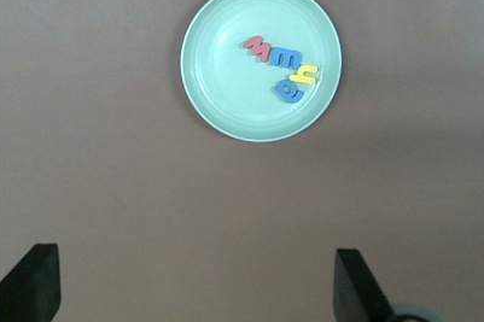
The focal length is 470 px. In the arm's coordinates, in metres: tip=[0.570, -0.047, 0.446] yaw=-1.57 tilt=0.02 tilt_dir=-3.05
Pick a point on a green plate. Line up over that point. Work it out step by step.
Green plate: at (223, 78)
Where the gripper would land: (218, 106)
Offset right in the image ≈ 0.007 m
Offset up in the image ≈ 0.035 m
Image right, in the arm's axes = (cos(yaw), sin(yaw)) = (cos(-1.57), sin(-1.57)) = (0.001, -1.000)
Image up, in the arm's axes = (-sin(yaw), cos(yaw)) = (1.000, 0.001)
Move = offset right × image right + offset up × image up = 0.007 × (0.001, -1.000) + 0.035 × (1.000, 0.001) = (0.035, -0.007) m
Goal = tip + move = (0.570, -0.047) + (0.035, -0.007) = (0.605, -0.054) m
Length of the move = √(0.035² + (-0.007)²) = 0.036 m
Lined up before the move (within 0.02 m)? 0.036 ≥ 0.02, so no
